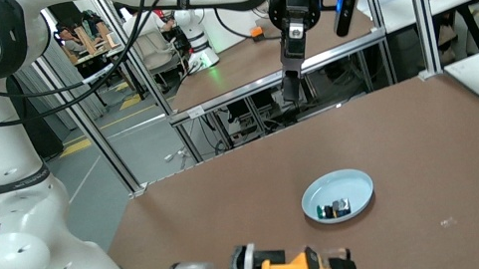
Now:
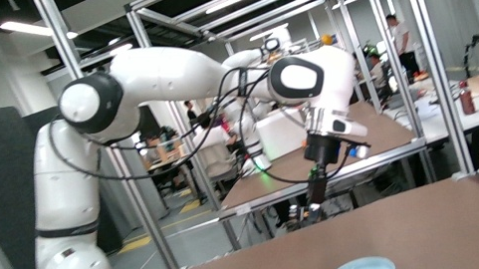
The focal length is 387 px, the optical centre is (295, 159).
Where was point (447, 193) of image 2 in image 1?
[416, 95]
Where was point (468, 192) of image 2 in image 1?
[437, 94]
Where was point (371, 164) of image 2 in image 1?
[330, 57]
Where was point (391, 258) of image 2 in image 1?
[366, 170]
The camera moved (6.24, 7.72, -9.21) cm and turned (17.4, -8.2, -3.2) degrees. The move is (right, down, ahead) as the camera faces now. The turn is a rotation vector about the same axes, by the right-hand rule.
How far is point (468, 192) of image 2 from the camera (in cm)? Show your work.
Same point in image 1: (437, 94)
Lens distortion: small
Corrected for the turn = (437, 94) rotated by (-17.4, 8.2, 3.2) degrees = (504, 222)
Shift in x = 504 - 468 = 36 px
Pixels from centre = 504 - 295 = 209 px
Depth = (focal length * move right - pixels from centre * move ahead) / shift = (387 * 6.24 - 209 * (-9.21)) / 36 = (2414.88 - (-1924.89)) / 36 = 4339.77 / 36 = 120.5 cm
